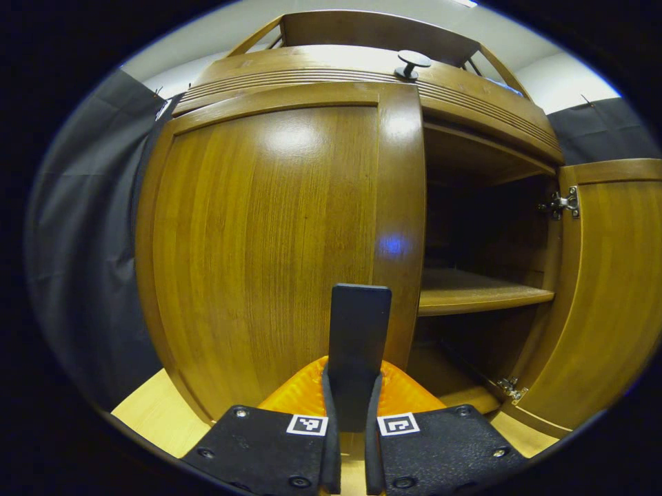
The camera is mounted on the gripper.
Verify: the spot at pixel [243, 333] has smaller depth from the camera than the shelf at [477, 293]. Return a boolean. True
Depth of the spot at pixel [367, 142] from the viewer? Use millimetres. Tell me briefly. Somewhere near 154 mm.
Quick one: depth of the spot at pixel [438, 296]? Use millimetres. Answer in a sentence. It's about 226 mm away.
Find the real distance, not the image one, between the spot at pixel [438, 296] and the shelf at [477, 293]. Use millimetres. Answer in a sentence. That's roughly 65 mm.
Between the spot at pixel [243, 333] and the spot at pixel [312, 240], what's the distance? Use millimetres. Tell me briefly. Best guess: 108 mm.
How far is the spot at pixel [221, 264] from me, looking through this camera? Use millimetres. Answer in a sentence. I'd say 163 mm.
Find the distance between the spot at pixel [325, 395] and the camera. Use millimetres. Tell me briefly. Depth: 82 mm.
